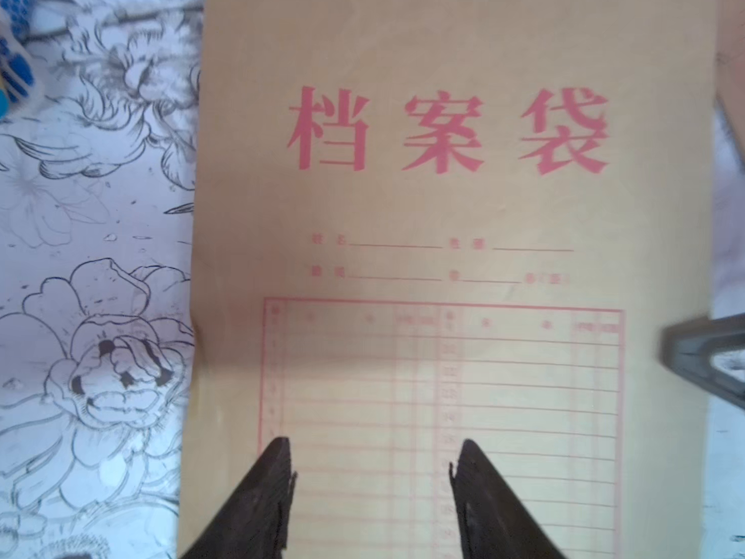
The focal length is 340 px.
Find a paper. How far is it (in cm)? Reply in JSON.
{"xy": [454, 202], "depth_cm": 15.6}
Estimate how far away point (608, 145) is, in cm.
15.6
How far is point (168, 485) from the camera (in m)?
0.167
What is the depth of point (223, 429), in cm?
17.4
